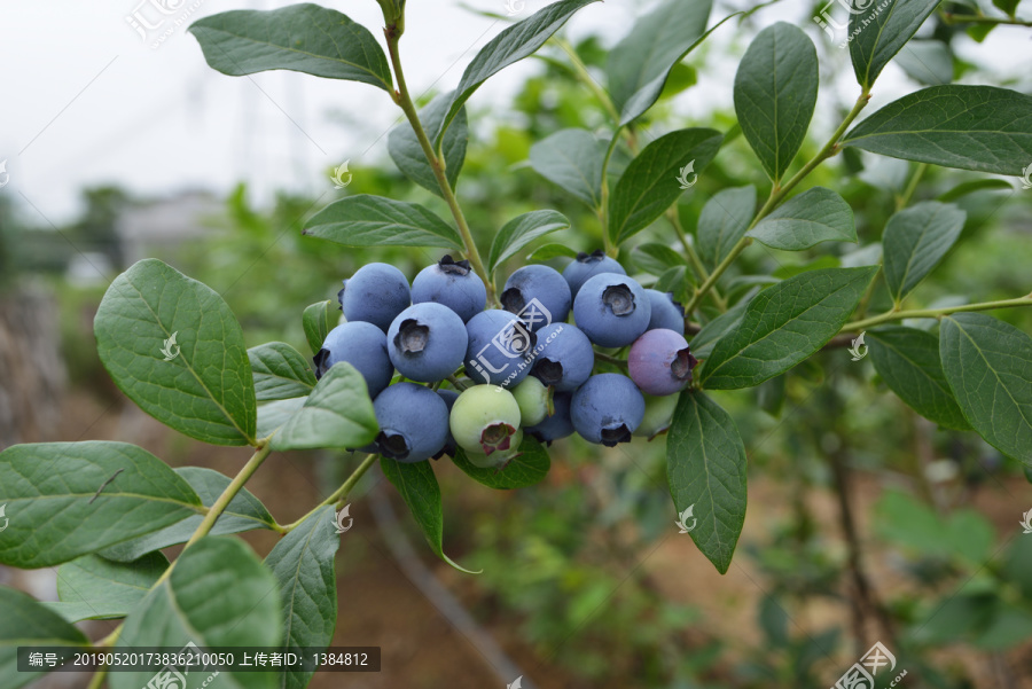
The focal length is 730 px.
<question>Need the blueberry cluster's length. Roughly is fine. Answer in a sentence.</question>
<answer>The span of the blueberry cluster along its longest direction is 0.07 m.</answer>
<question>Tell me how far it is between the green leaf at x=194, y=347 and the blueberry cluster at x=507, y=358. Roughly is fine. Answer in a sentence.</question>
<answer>As the crow flies, the green leaf at x=194, y=347 to the blueberry cluster at x=507, y=358 is 0.06 m.</answer>
